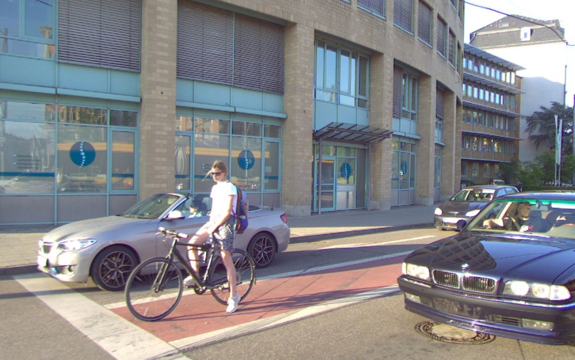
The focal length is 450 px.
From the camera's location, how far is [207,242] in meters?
5.38

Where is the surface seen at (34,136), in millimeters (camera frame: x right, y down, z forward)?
(-6880, -1139, 12166)

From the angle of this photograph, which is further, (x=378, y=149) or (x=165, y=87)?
(x=378, y=149)

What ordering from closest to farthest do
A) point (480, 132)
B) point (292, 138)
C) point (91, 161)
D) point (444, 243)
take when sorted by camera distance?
point (444, 243) < point (91, 161) < point (292, 138) < point (480, 132)

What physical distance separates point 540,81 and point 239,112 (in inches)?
2482

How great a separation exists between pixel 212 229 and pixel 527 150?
230ft

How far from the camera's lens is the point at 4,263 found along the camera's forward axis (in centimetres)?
764

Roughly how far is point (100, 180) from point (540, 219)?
11.3 metres

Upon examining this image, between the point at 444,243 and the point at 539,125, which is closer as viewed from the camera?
the point at 444,243

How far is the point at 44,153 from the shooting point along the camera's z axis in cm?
1232

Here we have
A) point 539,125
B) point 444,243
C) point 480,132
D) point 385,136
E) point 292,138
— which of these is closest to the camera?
point 444,243

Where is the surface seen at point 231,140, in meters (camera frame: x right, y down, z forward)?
(-1.91, -1.31, 15.49)

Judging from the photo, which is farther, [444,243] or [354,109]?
[354,109]

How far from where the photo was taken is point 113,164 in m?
13.3

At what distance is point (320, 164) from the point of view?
17.5 metres

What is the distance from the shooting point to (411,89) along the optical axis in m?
24.2

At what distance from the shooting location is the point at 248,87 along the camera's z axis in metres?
15.9

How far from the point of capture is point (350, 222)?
584 inches

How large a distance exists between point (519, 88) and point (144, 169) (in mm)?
60680

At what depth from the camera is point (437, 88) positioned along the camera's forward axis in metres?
25.1

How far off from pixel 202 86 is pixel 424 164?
47.3ft

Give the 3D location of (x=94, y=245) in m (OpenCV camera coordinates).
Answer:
(-2.68, 0.87, 6.22)

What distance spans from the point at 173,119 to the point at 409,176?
1327 centimetres
